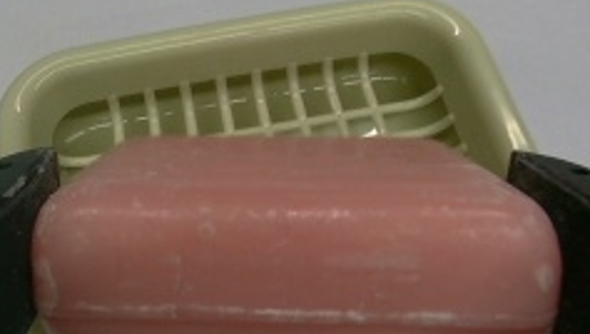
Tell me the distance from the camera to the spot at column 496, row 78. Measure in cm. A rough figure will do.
13cm
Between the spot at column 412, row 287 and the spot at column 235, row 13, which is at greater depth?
the spot at column 235, row 13
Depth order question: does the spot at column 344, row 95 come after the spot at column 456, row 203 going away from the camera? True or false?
true
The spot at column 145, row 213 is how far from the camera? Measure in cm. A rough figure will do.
7cm
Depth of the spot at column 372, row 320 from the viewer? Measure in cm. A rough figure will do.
7cm
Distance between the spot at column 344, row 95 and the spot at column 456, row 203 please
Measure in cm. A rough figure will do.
8cm
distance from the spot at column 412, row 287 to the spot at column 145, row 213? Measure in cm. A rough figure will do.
4cm
